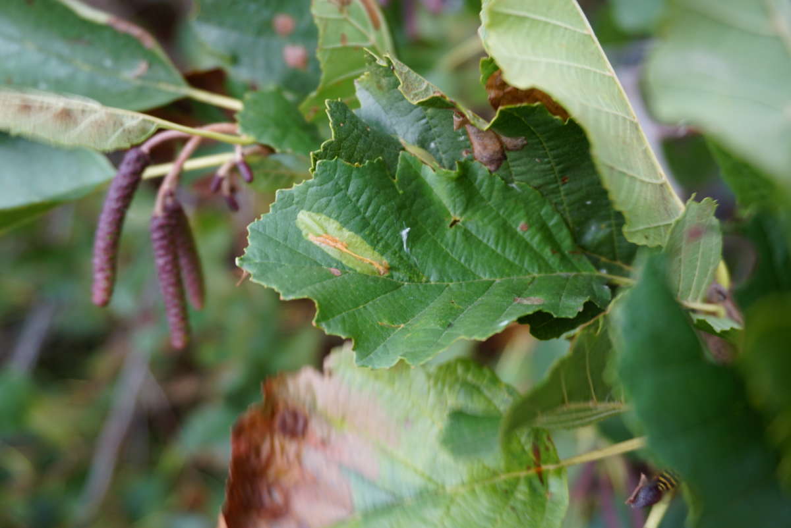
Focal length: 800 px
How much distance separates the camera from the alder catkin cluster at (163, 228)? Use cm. approximately 15.1 cm
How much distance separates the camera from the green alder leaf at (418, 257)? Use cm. approximately 13.1 cm
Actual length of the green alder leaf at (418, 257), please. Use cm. approximately 5.7 cm
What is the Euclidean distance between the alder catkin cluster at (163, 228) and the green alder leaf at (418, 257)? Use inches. approximately 2.0 in
